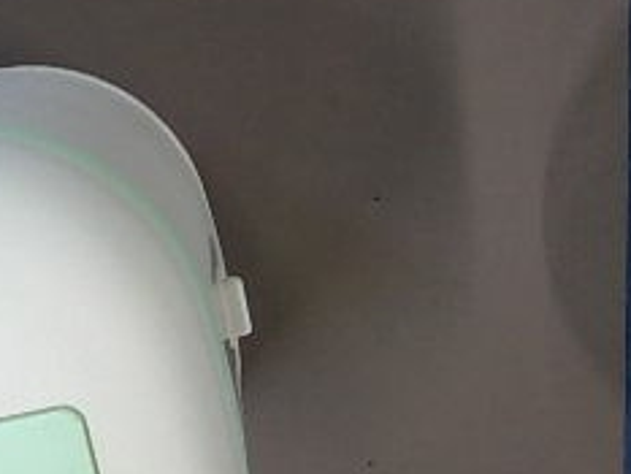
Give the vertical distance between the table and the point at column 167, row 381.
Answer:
It's 6.9 in up.
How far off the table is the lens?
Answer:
It's 16.8 in up.
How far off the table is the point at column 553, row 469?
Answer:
It's 0.0 in up.
